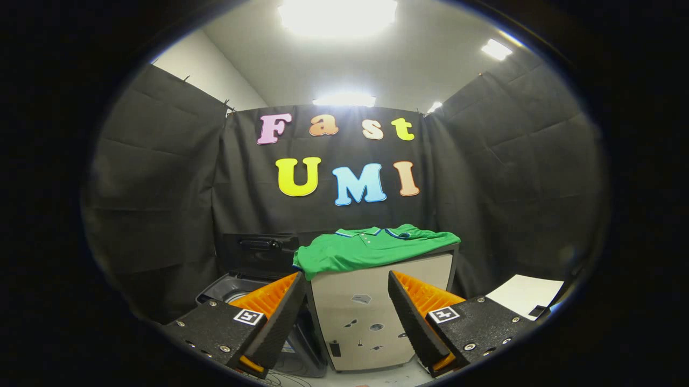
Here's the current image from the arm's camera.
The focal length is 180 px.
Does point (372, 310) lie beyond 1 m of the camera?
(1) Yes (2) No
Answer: 2
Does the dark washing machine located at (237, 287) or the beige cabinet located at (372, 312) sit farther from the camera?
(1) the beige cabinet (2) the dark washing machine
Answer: 2
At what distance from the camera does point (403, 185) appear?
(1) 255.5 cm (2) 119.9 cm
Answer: 2
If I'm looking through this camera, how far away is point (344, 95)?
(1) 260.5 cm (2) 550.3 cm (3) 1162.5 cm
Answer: 1
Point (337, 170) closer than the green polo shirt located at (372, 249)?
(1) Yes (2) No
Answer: 2
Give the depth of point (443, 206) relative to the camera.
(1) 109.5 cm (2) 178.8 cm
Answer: 1
